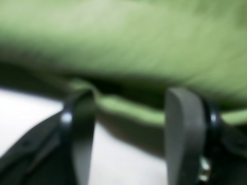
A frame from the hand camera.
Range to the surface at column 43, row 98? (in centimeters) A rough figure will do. 15 cm
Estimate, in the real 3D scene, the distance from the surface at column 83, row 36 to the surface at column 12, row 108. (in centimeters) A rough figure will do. 5 cm
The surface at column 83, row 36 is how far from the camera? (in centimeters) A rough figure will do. 13 cm
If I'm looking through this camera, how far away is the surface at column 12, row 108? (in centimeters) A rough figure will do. 14 cm
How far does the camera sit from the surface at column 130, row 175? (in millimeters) 142 mm
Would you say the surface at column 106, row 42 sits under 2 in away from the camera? no
